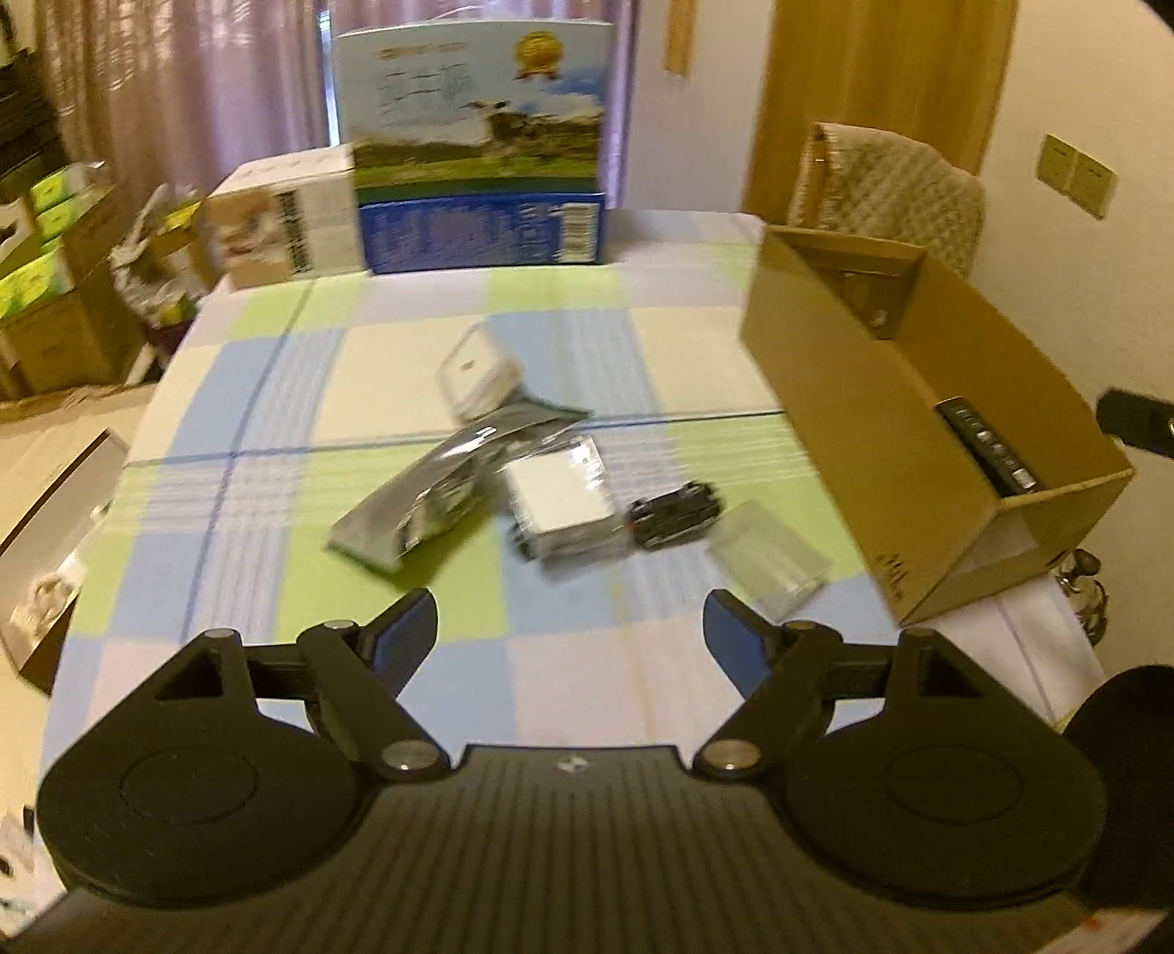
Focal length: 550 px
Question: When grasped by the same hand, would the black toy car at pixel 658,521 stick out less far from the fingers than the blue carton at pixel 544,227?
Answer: Yes.

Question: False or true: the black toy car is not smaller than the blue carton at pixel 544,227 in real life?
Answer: False.

